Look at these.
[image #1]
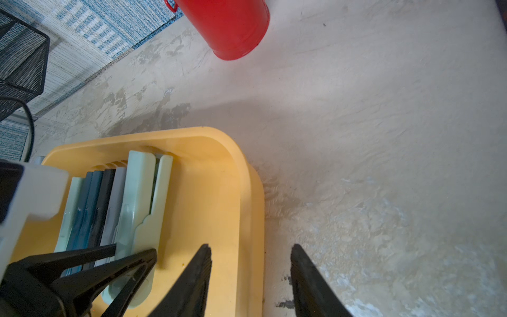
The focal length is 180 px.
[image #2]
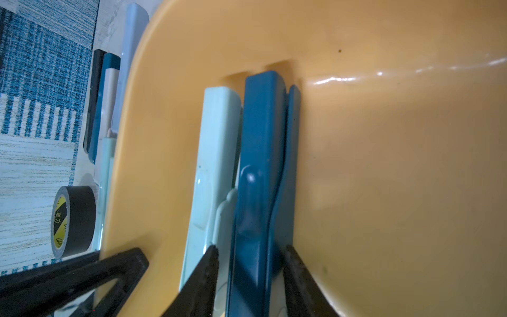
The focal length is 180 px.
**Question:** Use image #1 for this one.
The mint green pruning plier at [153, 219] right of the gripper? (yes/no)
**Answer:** No.

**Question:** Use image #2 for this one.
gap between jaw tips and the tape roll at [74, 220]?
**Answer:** Approximately 327 mm.

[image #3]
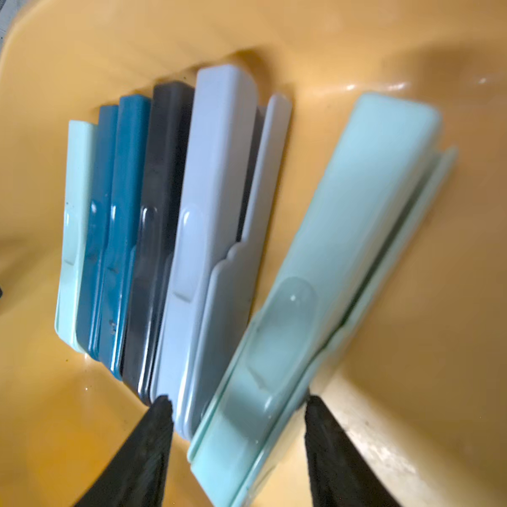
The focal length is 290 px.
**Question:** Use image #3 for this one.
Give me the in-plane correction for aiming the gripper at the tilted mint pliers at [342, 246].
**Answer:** 28 mm right and 54 mm up.

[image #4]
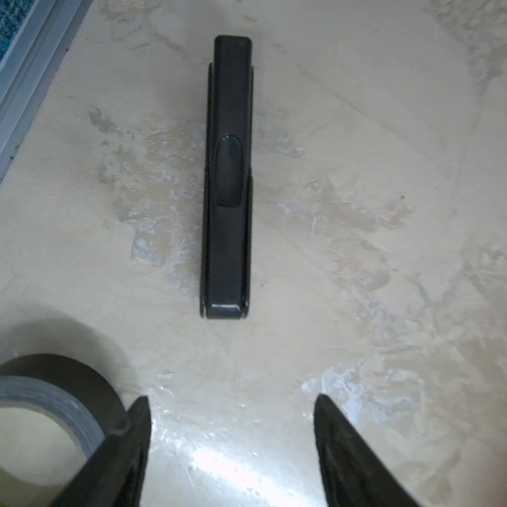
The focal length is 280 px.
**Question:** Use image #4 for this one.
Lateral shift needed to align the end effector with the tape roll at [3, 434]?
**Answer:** 141 mm left.

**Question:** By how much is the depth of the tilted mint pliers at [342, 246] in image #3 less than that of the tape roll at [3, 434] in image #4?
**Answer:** 91 mm.

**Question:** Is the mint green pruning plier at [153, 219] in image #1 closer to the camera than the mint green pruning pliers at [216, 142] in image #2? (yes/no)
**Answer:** No.

